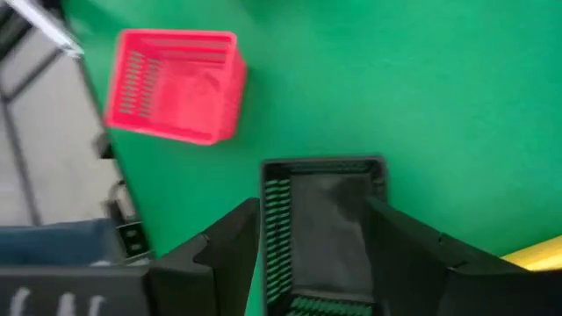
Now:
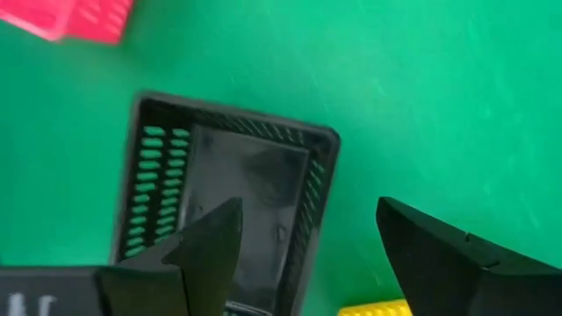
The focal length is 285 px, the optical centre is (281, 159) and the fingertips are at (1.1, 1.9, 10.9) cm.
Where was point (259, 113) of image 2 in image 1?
[334, 156]
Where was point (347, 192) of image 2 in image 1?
[403, 196]
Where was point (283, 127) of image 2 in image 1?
[348, 162]
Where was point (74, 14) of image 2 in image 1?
[219, 129]
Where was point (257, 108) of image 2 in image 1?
[327, 155]
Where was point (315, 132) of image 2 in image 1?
[369, 158]
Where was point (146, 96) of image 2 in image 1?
[267, 162]
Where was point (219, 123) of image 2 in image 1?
[306, 170]
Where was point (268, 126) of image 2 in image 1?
[340, 162]
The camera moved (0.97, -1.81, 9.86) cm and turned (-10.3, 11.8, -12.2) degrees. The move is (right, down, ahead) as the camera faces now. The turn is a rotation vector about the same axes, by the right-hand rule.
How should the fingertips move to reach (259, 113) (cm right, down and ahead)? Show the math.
Same point in image 1: (334, 156)
Lens distortion: small
With the camera's turn undone = (334, 156) rotated by (10.3, -11.8, 12.2) degrees = (280, 110)
Disparity in x = 280 - 259 = 21 px
Pixels from centre = 280 - 281 = -1 px
Depth = (focal length · move right - pixels from centre · move ahead) / disparity = (285 · 0.97 - (-1) · 9.86) / 21 = (276.45 - (-9.86)) / 21 = 286.31 / 21 = 13.6 cm
Right of the camera = (x - centre x) · depth / focal length = (259 - 281) · 13.6 / 285 = -1.0 cm
Down from the camera = (y - centre y) · depth / focal length = (113 - 159) · 13.6 / 285 = -2.2 cm
Offset = (right, down, depth) - fingertips = (-1.0, -2.2, 13.6) - (1.1, 1.9, 10.9) = (-2.1, -4.1, 2.7) cm
Between the fingers? no
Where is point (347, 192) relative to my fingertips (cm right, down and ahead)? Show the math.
Same point in image 1: (403, 196)
Lens distortion: small
With the camera's turn undone = (403, 196) rotated by (10.3, -11.8, 12.2) degrees = (333, 161)
Disparity in y = 161 - 192 = -31 px
Pixels from centre = 161 - 159 = 2 px
Depth = (focal length · move down - pixels from centre · move ahead) / disparity = (285 · (-1.81) - 2 · 9.86) / (-31) = (-515.85 - 19.72) / (-31) = -535.57 / (-31) = 17.3 cm
Right of the camera = (x - centre x) · depth / focal length = (347 - 281) · 17.3 / 285 = 4.0 cm
Down from the camera = (y - centre y) · depth / focal length = (192 - 159) · 17.3 / 285 = 2.0 cm
Offset = (right, down, depth) - fingertips = (4.0, 2.0, 17.3) - (1.1, 1.9, 10.9) = (2.9, 0.1, 6.4) cm
Between the fingers? no
